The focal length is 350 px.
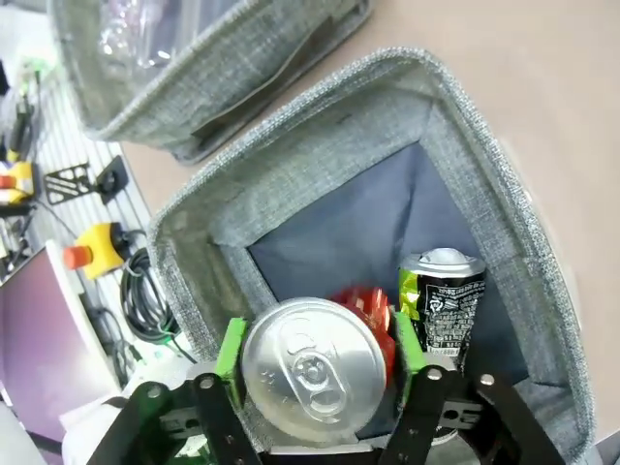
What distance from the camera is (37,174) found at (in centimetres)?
62.1

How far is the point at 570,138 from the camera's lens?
0.640ft

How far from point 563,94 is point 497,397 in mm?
225

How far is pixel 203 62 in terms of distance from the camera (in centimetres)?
18.2

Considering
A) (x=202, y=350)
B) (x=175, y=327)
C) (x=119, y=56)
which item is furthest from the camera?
(x=175, y=327)

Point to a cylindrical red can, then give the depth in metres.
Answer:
[315,363], 0.115 metres

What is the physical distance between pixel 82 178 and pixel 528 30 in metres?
0.60

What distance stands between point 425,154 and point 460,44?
0.09 metres

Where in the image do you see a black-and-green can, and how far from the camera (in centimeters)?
(445, 301), 19.0 centimeters

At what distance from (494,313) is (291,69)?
22.9 cm

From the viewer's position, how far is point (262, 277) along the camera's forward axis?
0.936ft

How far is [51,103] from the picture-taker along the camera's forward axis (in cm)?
58.6

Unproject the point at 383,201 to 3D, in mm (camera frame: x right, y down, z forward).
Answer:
(51, -27, 244)

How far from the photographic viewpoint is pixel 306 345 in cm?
11.5

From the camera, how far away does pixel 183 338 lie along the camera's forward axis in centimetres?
48.0

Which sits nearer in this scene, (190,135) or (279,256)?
(190,135)

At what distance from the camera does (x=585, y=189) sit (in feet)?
0.64

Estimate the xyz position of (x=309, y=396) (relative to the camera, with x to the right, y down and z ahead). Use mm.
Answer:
(0, 55, 116)
